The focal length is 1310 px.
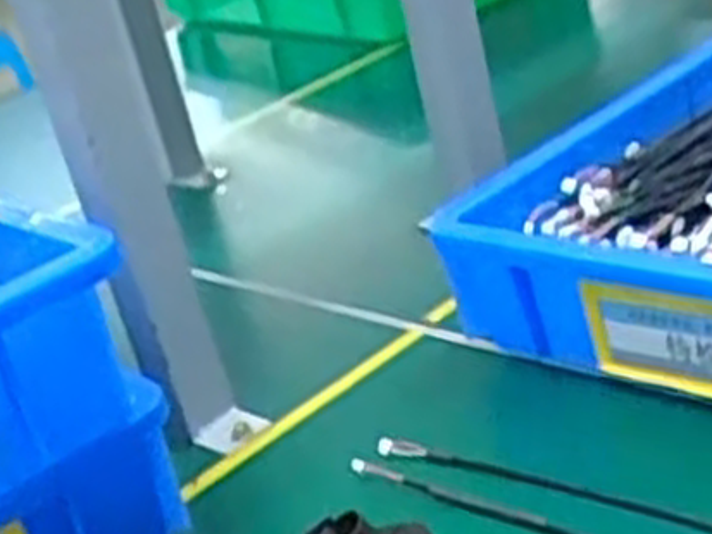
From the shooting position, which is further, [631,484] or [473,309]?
[473,309]

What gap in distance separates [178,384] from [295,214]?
484 mm

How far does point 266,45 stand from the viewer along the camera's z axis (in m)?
1.496

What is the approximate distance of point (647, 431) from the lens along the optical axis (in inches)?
22.55

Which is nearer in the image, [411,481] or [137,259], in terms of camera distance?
[411,481]

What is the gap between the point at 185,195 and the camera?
1027 millimetres

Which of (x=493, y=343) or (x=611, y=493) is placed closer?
(x=611, y=493)

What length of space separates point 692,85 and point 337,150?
0.433 m

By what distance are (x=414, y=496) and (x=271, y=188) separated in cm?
59.6

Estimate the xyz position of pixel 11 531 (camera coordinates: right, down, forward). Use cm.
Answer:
(-13.5, 10.4, 51.8)

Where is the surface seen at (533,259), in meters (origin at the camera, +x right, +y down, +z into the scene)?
(0.079, -0.003, 0.576)

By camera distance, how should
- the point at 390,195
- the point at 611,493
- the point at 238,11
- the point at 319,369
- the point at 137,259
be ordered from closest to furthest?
the point at 611,493
the point at 137,259
the point at 319,369
the point at 390,195
the point at 238,11

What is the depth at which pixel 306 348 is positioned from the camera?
783 millimetres

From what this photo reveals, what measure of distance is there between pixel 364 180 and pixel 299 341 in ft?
1.098

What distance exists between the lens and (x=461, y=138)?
0.855m

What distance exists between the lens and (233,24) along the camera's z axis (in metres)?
1.539

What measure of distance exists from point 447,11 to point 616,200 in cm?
19.4

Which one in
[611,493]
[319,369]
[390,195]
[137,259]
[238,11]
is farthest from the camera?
[238,11]

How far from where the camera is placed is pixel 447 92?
0.839 metres

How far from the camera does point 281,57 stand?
147.4 centimetres

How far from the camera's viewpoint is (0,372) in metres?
0.486

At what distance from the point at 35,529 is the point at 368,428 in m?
0.155

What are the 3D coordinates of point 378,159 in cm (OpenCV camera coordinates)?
(1.9, -9.0, 110.0)
